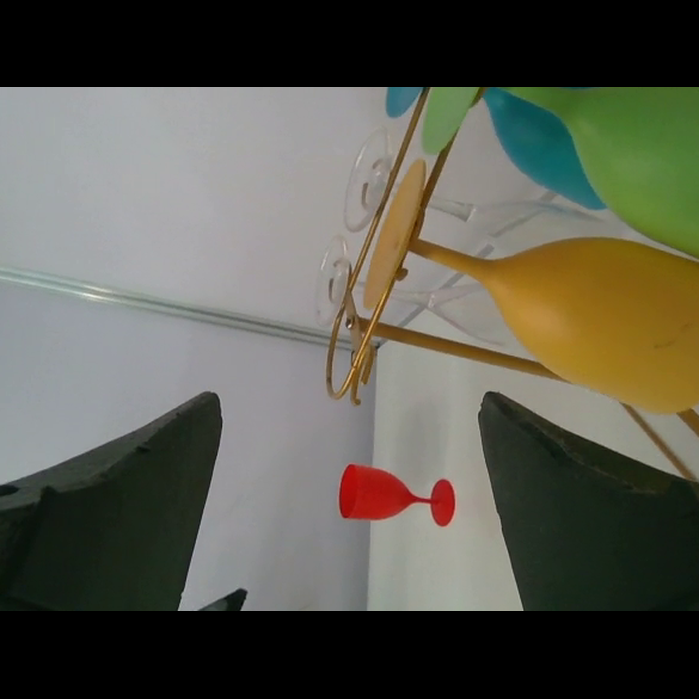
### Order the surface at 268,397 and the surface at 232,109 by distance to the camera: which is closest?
The surface at 232,109.

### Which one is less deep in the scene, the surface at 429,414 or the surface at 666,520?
The surface at 666,520.

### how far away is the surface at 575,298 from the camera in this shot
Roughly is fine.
210 millimetres.

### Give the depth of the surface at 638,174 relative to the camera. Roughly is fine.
194 millimetres.

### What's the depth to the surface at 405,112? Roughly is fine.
260 millimetres.

